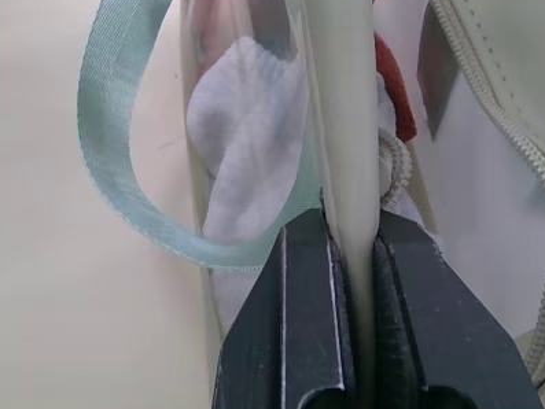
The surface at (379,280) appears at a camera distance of 7.2 cm.
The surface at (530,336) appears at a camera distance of 8.6 cm.
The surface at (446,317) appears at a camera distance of 6.3 cm.
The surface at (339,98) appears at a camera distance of 8.0 cm.
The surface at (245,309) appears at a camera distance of 6.8 cm.
